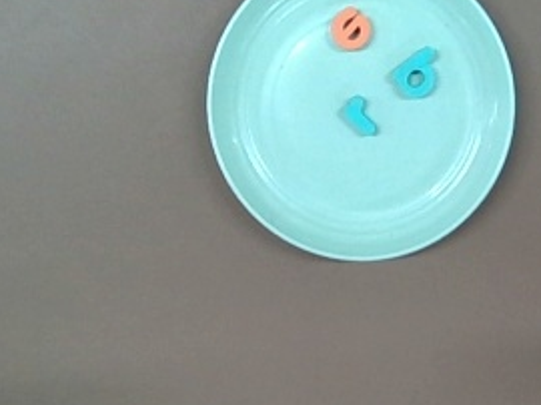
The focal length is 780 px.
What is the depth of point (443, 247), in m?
0.546
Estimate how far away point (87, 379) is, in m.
0.576
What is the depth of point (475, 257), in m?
0.547
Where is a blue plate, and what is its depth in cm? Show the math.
Pixel: (365, 151)
Endpoints: (209, 104), (513, 104)
Apparent span = 513 − 209 = 304 px
True span ≈ 19.7 cm
Depth = focal length × true span / apparent span = 780 × 19.7 / 304 = 50.5 cm
